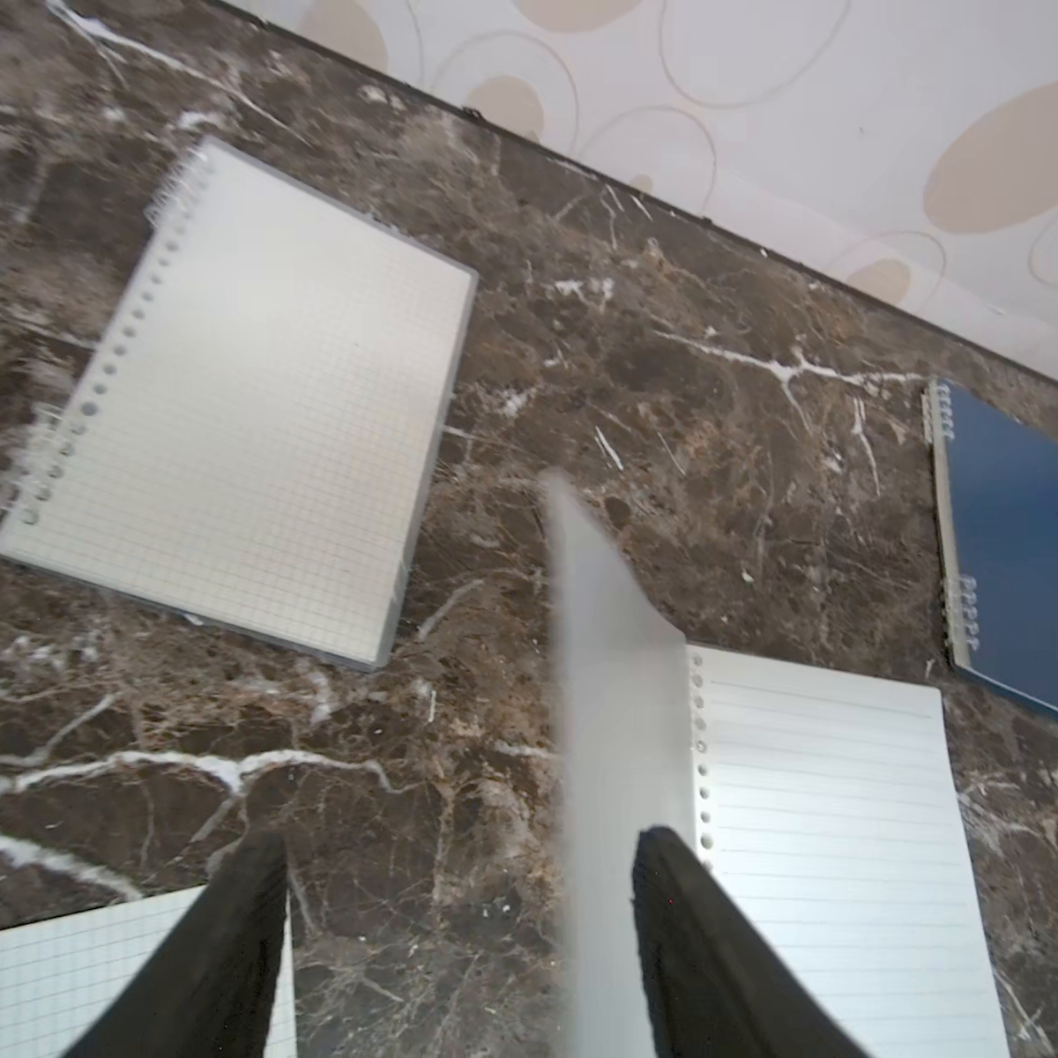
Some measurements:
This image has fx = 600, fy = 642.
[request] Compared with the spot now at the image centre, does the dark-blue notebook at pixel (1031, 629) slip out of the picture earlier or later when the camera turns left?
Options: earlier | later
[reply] earlier
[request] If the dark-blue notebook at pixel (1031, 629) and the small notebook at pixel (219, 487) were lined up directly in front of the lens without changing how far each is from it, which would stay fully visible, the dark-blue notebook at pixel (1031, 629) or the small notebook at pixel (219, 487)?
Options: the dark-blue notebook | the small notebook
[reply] the small notebook
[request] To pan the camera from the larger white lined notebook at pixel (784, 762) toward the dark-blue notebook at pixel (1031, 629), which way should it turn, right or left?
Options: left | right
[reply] right
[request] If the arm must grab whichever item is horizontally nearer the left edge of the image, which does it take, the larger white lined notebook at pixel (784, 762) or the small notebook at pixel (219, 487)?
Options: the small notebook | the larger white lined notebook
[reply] the small notebook
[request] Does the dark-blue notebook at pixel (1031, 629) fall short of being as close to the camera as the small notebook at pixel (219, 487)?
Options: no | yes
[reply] yes
